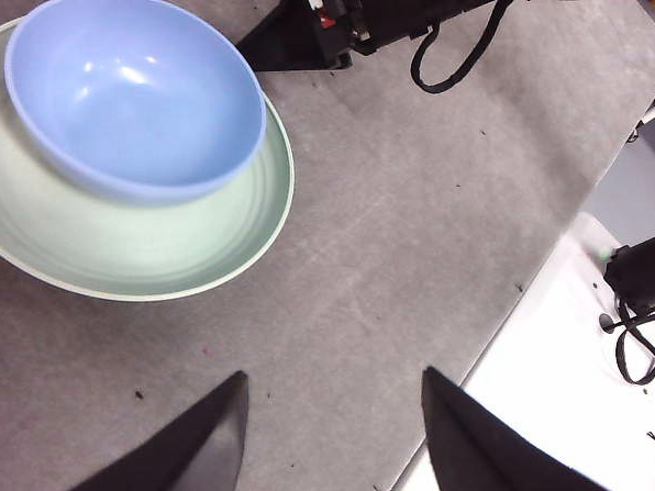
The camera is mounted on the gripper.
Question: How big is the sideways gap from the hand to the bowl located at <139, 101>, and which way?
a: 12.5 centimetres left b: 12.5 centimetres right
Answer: a

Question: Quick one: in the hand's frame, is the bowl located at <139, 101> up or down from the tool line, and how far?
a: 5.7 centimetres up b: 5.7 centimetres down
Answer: a

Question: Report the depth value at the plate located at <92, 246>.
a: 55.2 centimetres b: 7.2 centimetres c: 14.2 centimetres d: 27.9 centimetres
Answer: d

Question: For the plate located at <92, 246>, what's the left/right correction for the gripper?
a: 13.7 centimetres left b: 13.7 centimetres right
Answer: a

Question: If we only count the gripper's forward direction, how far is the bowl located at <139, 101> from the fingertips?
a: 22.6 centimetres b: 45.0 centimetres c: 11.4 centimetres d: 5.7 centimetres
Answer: a

